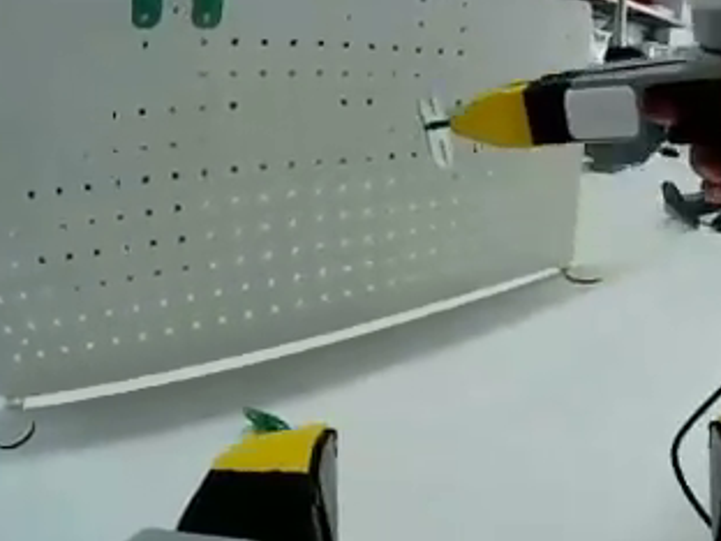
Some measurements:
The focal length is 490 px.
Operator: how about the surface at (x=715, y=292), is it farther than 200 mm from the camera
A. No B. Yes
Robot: B
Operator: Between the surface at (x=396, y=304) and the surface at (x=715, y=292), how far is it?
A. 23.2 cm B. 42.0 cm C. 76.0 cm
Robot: B
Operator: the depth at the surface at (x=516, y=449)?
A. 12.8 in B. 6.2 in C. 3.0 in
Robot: A
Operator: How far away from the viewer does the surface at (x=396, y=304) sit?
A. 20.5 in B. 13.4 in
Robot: A
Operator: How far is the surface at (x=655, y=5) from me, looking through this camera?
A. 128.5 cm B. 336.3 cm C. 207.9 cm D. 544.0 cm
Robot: B
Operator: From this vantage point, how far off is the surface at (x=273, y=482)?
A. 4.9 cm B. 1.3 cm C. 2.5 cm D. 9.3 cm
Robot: D
